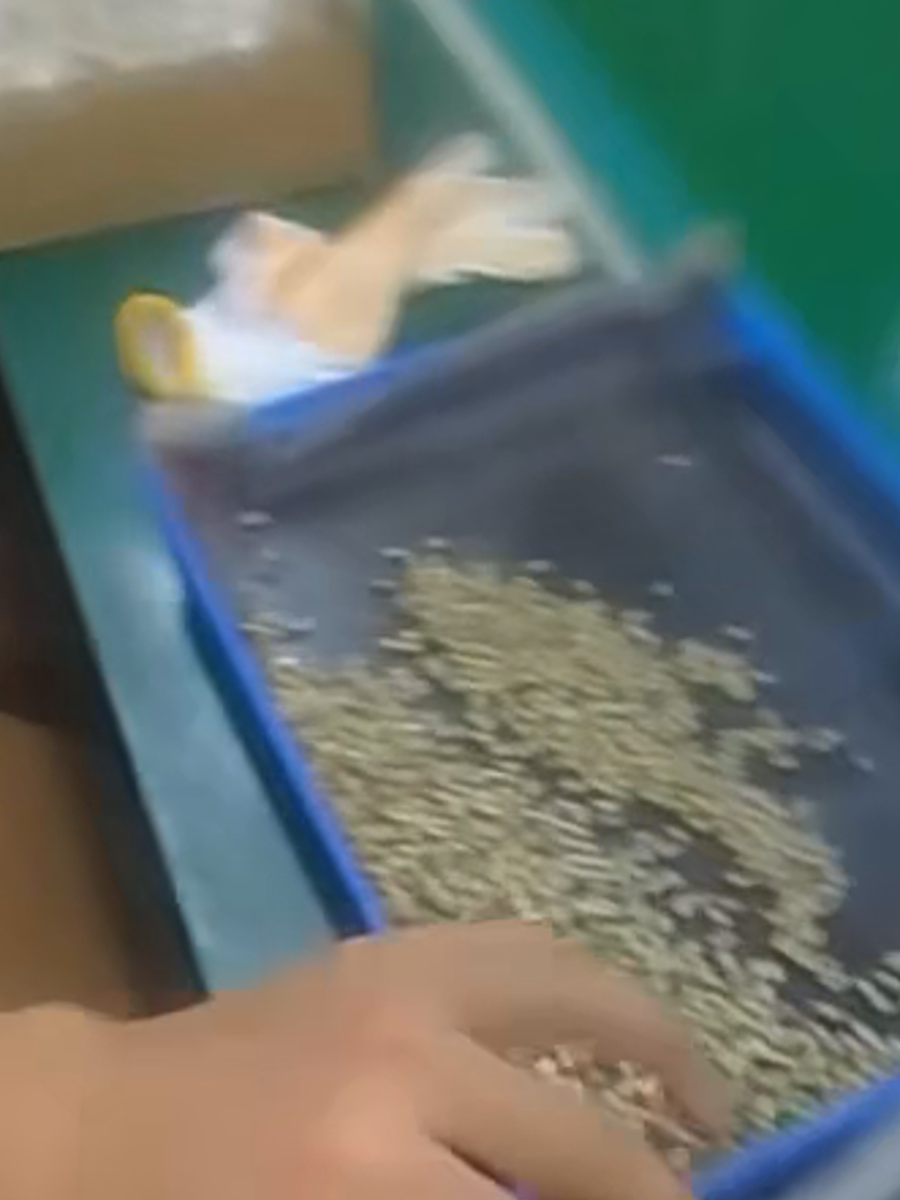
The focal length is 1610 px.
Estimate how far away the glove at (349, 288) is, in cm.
68.5
